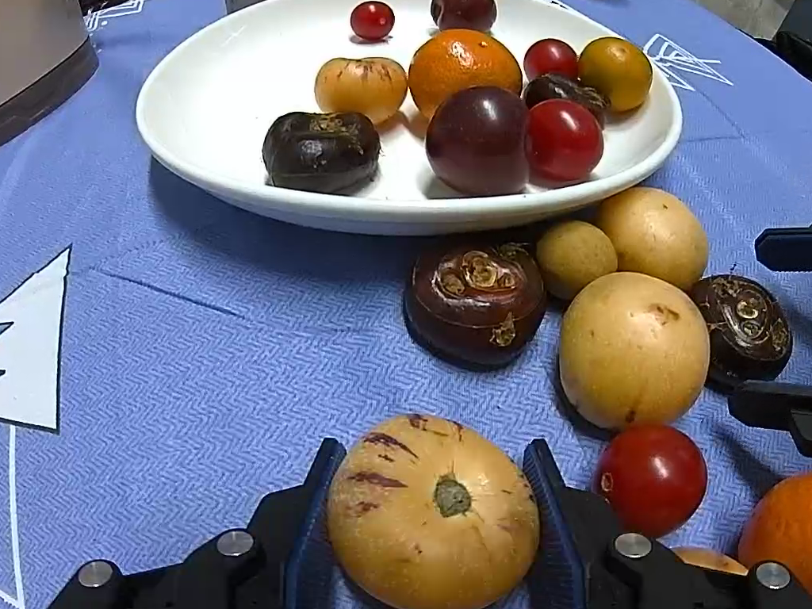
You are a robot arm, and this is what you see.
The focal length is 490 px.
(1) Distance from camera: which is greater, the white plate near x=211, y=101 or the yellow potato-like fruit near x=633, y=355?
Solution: The white plate
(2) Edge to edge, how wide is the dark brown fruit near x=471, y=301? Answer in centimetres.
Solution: 4.1 cm
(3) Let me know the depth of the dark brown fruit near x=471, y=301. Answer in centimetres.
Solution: 13.4 cm
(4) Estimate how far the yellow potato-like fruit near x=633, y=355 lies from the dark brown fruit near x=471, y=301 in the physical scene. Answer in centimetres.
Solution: 4.6 cm
